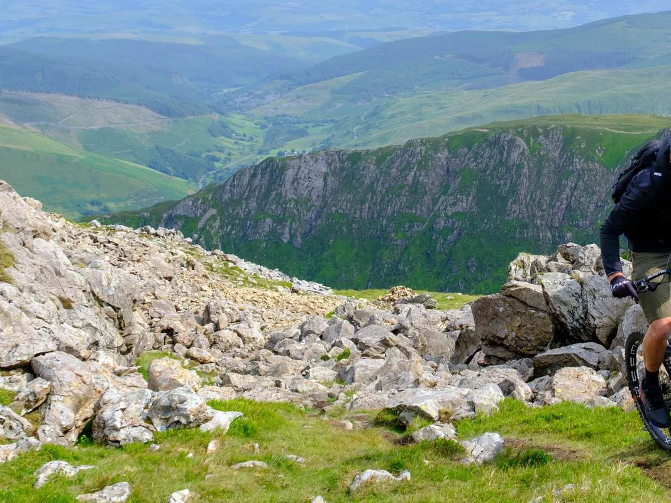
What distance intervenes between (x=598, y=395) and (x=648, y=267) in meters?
10.5

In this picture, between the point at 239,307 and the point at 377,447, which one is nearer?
the point at 377,447

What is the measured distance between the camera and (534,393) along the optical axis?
24.3 m

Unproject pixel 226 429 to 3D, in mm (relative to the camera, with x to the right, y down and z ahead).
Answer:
(-2732, 4435, 17861)

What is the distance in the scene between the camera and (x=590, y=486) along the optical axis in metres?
11.5

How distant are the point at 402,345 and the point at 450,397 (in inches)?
733

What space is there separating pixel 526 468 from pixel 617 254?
4.31m

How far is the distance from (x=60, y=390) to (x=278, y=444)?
6.67 metres

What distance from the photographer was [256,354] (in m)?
41.7

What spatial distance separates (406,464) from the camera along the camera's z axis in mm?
14958

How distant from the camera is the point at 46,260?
41.1 metres

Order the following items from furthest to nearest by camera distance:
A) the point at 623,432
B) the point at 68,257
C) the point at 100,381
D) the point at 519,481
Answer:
the point at 68,257, the point at 100,381, the point at 623,432, the point at 519,481

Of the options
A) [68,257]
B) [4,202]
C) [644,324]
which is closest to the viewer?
[644,324]

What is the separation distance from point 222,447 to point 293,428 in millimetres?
3070

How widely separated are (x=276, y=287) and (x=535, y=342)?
49.0 metres

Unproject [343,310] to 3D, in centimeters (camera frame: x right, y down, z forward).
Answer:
(61, 472, 5806)

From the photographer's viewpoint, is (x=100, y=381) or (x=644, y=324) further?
(x=644, y=324)

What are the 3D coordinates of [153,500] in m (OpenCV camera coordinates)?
(-3.34, 4.55, 13.06)

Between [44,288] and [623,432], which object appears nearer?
[623,432]

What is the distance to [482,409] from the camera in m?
20.4

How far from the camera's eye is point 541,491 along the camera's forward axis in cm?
1198

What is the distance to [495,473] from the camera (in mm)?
13542

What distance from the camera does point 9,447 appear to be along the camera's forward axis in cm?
1583
